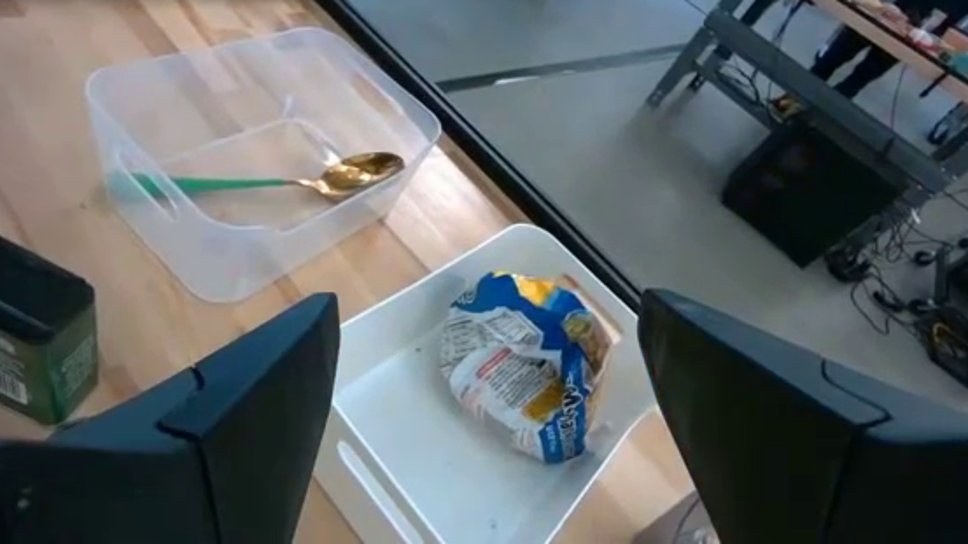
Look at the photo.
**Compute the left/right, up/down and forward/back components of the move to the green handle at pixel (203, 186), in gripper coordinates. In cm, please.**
18.3 centimetres to the left, 5.8 centimetres down and 28.7 centimetres forward

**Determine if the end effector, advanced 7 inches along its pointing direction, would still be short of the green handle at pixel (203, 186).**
yes

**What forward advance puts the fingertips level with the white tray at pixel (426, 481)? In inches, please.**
6.0 inches

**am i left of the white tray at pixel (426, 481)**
no

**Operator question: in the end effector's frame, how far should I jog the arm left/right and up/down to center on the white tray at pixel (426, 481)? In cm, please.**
2.4 centimetres to the left and 19.1 centimetres down

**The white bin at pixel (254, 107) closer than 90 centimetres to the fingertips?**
yes

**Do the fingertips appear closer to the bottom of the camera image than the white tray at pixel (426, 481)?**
no

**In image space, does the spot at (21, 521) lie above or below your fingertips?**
below

